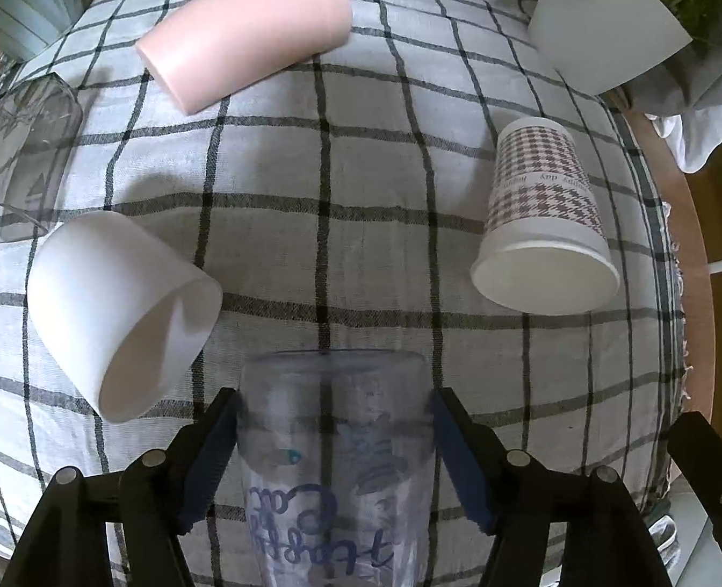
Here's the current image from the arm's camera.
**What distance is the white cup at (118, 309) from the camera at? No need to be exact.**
7cm

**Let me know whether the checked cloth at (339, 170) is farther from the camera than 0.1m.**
yep

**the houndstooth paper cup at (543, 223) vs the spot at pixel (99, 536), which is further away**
the houndstooth paper cup at (543, 223)

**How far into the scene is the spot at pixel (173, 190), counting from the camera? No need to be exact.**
14cm

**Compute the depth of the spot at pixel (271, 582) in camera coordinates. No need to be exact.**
8cm

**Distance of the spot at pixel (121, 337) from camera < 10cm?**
yep

